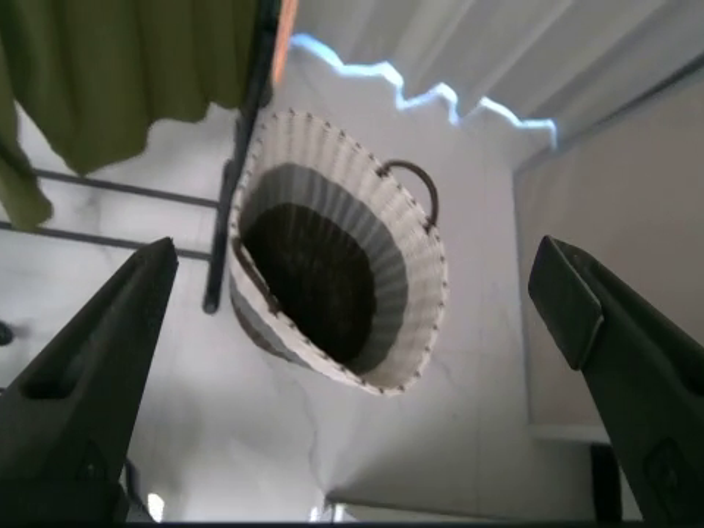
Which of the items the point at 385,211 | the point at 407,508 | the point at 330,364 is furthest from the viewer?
the point at 407,508

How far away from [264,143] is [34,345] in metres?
0.685

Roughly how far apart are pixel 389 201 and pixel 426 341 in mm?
271

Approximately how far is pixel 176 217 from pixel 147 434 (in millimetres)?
521

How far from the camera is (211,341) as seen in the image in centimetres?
113.1

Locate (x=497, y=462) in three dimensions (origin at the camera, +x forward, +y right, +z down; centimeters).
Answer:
(129.2, 39.0, 53.1)

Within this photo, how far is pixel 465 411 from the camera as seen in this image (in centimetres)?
130.0

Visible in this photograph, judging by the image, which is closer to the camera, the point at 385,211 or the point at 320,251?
the point at 385,211

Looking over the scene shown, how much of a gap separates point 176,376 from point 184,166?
0.539m

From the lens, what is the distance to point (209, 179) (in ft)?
4.036

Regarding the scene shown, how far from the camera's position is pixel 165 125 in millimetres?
1231

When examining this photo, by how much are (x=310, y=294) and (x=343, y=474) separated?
17.58 inches

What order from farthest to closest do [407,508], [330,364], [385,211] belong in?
1. [407,508]
2. [385,211]
3. [330,364]

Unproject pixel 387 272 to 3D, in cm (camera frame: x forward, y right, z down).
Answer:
(104.4, 7.8, 1.6)

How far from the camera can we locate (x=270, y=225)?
1122 mm

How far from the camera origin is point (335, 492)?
3.701 ft

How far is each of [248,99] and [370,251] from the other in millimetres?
516

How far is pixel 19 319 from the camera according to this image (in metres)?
1.004

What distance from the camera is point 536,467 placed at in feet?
4.349

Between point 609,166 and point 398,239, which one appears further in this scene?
point 609,166

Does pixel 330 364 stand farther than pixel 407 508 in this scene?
No

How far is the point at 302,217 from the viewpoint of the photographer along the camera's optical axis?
3.724ft

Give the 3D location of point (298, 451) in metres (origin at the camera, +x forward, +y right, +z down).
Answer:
(1.129, -0.128, 0.446)
